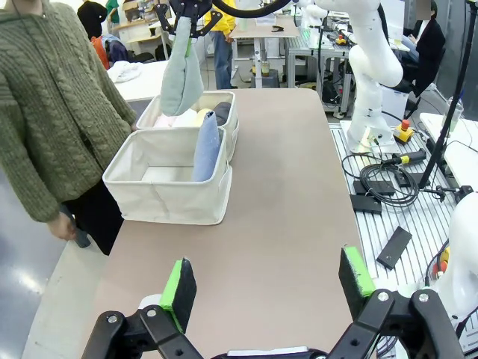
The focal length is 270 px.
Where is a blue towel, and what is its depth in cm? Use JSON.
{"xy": [208, 145], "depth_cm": 64.4}
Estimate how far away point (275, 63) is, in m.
3.70
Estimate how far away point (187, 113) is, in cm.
91.9
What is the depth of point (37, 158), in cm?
60.1
